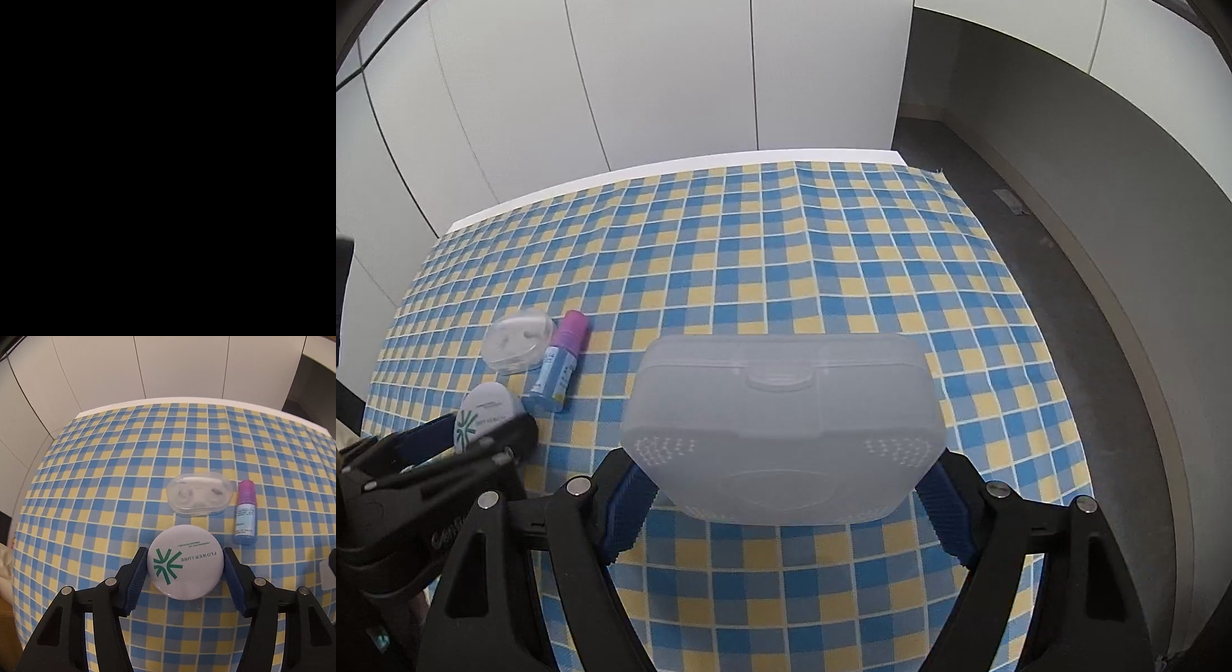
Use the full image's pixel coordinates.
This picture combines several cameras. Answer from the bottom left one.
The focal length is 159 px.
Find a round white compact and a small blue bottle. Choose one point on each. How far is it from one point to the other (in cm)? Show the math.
Round white compact: at (185, 568), depth ≈ 9.7 cm
Small blue bottle: at (246, 514), depth ≈ 11.1 cm
Gap across the image ≈ 5.7 cm
Depth gap = 11.1 - 9.7 = 1.4 cm
Distance = √(gap across the image² + depth gap²) = √(5.7² + 1.4²) = 5.9 cm
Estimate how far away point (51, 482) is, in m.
0.14
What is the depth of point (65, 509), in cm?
12.1
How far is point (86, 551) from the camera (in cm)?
10.6
